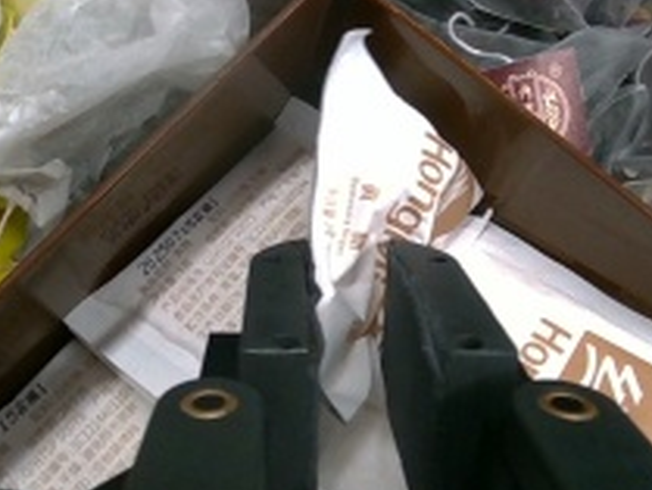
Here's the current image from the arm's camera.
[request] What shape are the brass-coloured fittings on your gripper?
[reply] Round, like rings
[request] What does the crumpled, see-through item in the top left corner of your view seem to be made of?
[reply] Thin clear plastic
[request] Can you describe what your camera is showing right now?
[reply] My black gripper jaws are holding a crumpled white packet with brown print above a brown box containing more such packets, with plastic bags outside the box.
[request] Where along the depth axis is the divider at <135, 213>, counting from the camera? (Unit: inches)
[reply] 4.5
